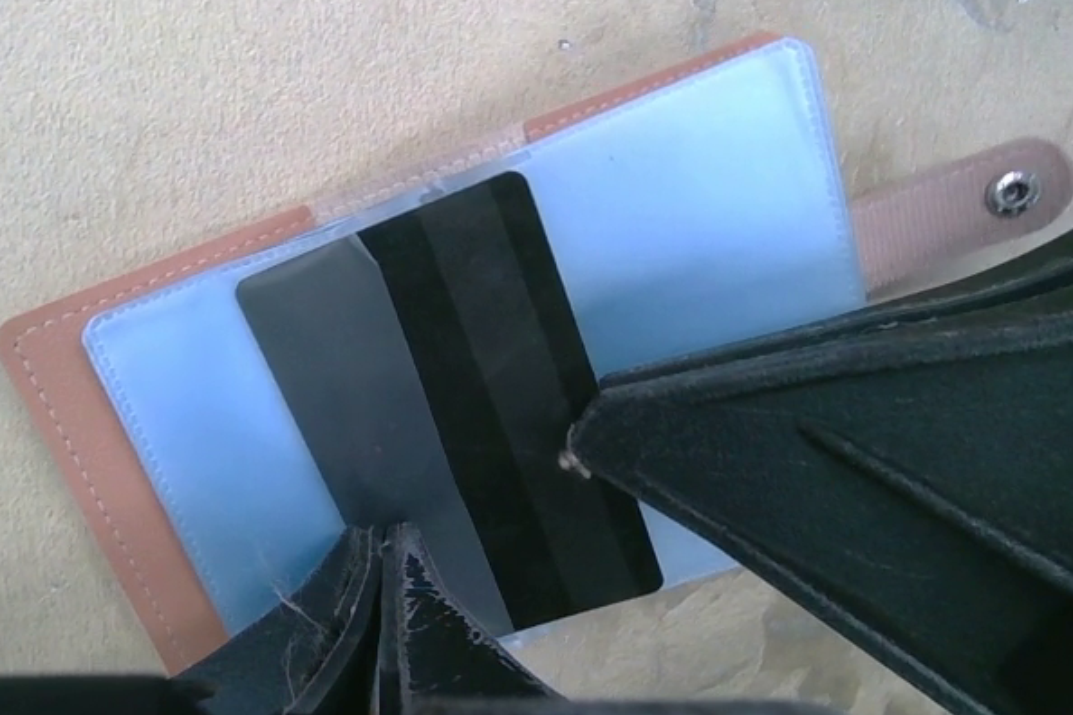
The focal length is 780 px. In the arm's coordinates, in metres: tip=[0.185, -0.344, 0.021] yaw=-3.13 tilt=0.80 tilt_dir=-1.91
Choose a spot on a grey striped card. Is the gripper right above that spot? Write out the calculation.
Grey striped card: at (457, 385)
Where the gripper would land: (368, 530)
Offset right in the image ≈ 0.013 m
Offset up in the image ≈ 0.030 m
Image right, in the arm's axes = (cos(yaw), sin(yaw)) = (cos(-3.13), sin(-3.13)) = (-1.000, -0.012)
Image up, in the arm's axes = (-sin(yaw), cos(yaw)) = (0.012, -1.000)
Move = offset right · image right + offset up · image up = 0.013 · (-1.000, -0.012) + 0.030 · (0.012, -1.000) = (-0.013, -0.030) m
Target = tip + move = (0.185, -0.344) + (-0.013, -0.030) = (0.172, -0.374) m
Distance to move = √((-0.013)² + (-0.030)²) = 0.033 m
Lined up (within 0.02 m)? 0.033 ≥ 0.02, so no
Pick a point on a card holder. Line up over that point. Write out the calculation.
Card holder: at (56, 399)
Where the gripper would land: (368, 530)
Offset right in the image ≈ -0.057 m
Offset up in the image ≈ 0.028 m
Image right, in the arm's axes = (cos(yaw), sin(yaw)) = (cos(-3.13), sin(-3.13)) = (-1.000, -0.012)
Image up, in the arm's axes = (-sin(yaw), cos(yaw)) = (0.012, -1.000)
Move = offset right · image right + offset up · image up = -0.057 · (-1.000, -0.012) + 0.028 · (0.012, -1.000) = (0.057, -0.027) m
Target = tip + move = (0.185, -0.344) + (0.057, -0.027) = (0.242, -0.371) m
Distance to move = √(0.057² + (-0.027)²) = 0.063 m
Already lined up (within 0.02 m)? 0.063 ≥ 0.02, so no
